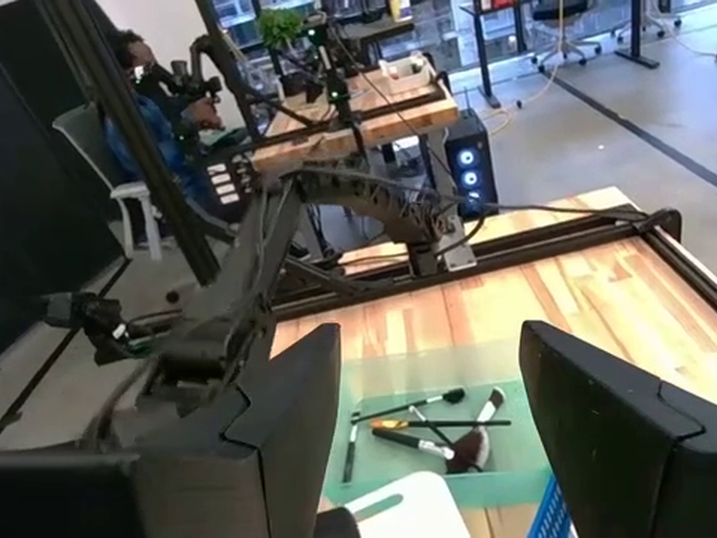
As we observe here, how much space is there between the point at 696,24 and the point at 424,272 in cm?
503.4

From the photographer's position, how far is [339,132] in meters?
1.768

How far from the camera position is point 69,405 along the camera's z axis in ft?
7.739

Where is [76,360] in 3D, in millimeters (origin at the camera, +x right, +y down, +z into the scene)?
(-1476, 484, 2668)

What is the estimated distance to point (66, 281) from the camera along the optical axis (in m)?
3.208

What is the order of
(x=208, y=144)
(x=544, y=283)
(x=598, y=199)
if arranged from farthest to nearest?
(x=208, y=144), (x=598, y=199), (x=544, y=283)

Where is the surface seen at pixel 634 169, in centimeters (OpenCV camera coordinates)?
(158.1, -57.0, 267.0)

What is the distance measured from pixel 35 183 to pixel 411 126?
97.86 inches

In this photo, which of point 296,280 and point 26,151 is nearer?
point 296,280

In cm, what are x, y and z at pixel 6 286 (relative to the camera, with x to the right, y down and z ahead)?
(-196.6, 9.6, 286.6)

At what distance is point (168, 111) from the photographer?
6.262ft

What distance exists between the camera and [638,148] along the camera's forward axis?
2.854 meters

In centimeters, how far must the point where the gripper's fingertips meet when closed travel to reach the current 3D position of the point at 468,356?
55.9

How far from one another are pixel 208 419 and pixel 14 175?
350.4 cm

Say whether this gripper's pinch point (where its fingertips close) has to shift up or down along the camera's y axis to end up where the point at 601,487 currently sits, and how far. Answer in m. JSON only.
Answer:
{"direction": "down", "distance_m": 0.018}

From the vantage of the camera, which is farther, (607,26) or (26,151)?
(607,26)

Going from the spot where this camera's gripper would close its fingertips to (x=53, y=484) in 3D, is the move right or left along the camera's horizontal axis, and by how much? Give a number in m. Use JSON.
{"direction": "left", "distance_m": 0.041}

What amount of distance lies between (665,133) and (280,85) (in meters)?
2.367

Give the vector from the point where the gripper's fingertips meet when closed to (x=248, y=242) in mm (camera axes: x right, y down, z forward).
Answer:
(-114, -41, 327)

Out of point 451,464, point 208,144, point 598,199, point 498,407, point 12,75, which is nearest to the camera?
point 451,464

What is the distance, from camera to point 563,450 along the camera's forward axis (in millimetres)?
91

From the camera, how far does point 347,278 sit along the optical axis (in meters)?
0.865

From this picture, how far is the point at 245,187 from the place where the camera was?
1.967m

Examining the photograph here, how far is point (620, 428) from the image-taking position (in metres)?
0.071

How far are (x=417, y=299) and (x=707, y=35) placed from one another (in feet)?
16.115

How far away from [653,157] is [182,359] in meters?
3.075

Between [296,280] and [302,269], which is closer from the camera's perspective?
[302,269]
